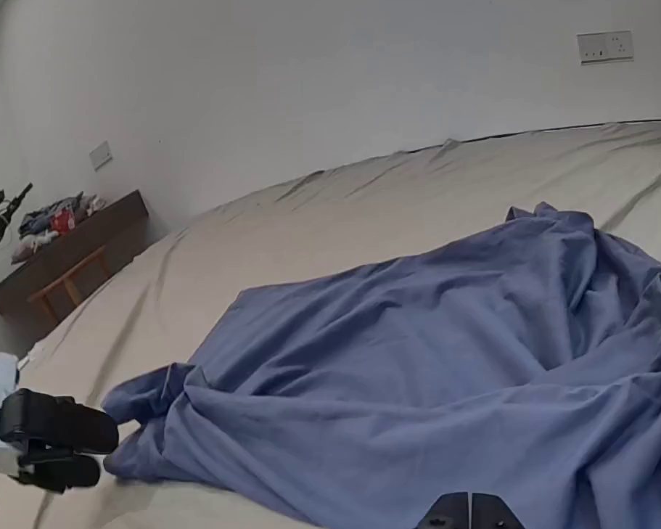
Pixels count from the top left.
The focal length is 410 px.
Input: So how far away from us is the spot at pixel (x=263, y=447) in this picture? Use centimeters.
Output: 28.7 cm
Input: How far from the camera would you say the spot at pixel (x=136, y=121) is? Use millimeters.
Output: 1766 mm
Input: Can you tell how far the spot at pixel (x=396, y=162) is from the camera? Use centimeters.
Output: 125.3 cm
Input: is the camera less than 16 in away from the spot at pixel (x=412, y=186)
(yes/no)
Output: no
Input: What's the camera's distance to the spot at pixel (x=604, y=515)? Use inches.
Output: 5.5 in
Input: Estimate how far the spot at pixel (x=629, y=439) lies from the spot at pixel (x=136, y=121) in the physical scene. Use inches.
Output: 81.7 in
